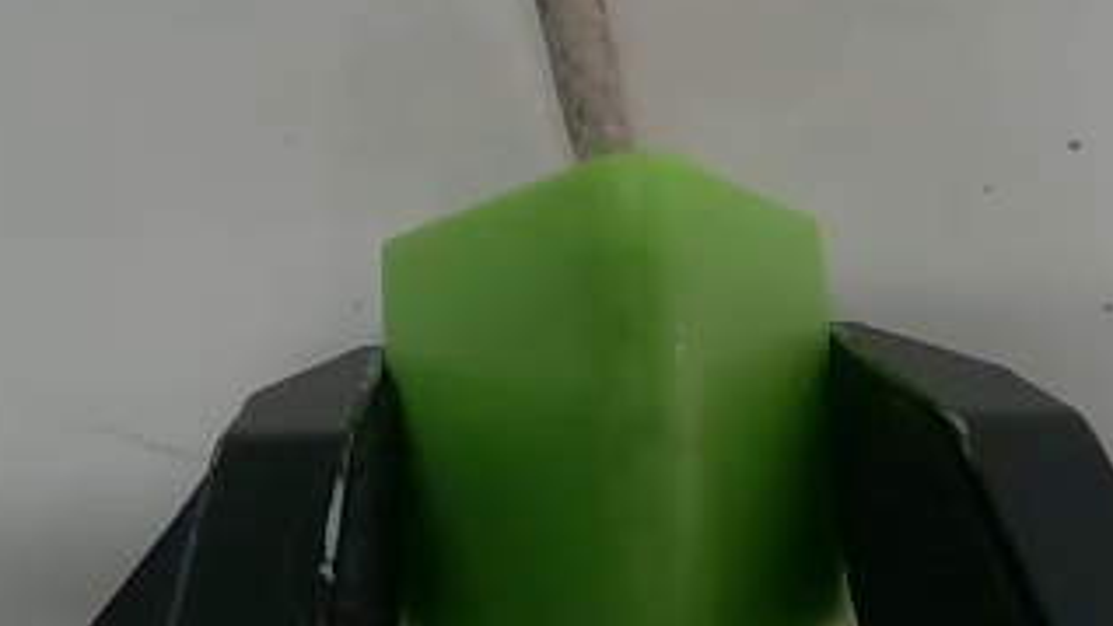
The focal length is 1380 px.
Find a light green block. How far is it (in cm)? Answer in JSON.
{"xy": [603, 396], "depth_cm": 8.0}
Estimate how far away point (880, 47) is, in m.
0.10
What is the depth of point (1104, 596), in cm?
6.3
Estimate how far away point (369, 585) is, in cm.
7.9
